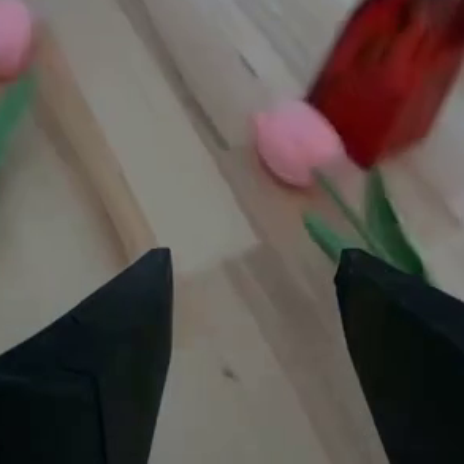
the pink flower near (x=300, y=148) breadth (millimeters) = 34
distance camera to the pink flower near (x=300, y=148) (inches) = 9.1
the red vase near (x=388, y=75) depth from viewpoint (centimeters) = 22.4
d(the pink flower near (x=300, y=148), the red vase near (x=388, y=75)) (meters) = 0.049
